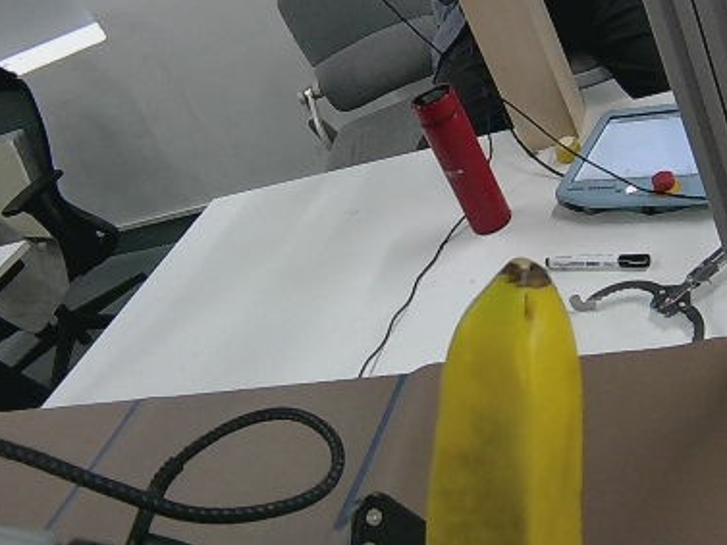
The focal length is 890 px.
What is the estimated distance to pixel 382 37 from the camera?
2.596 m

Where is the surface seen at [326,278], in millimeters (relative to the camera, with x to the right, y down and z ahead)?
(-56, 9, 1405)

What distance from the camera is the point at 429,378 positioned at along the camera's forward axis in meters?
0.930

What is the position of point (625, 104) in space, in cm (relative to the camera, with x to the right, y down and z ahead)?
(40.6, -26.1, 134.4)

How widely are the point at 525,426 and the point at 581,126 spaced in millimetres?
1229

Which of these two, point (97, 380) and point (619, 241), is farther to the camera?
point (97, 380)

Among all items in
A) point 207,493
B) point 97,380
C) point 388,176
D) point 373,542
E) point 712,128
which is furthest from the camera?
point 388,176

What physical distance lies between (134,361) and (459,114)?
0.671 metres

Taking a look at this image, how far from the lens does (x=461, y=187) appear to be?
1.253 meters

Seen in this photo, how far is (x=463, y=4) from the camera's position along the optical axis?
1.297 m

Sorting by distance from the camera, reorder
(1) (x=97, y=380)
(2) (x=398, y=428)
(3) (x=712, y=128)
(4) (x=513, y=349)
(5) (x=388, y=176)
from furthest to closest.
(5) (x=388, y=176)
(1) (x=97, y=380)
(2) (x=398, y=428)
(3) (x=712, y=128)
(4) (x=513, y=349)

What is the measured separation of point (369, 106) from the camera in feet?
9.151

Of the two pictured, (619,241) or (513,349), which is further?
(619,241)

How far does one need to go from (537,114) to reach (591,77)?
324 mm

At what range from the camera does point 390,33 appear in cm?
258.7

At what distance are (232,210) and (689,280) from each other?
3.443 ft

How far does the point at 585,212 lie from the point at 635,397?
0.483m

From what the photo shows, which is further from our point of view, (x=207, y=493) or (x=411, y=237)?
(x=411, y=237)

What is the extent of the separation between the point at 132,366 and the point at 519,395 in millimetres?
1309

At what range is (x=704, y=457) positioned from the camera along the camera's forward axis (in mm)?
685

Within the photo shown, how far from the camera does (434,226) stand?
4.524 feet

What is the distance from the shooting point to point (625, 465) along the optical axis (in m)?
0.719

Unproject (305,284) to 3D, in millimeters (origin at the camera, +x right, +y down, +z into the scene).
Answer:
(-90, 18, 1418)
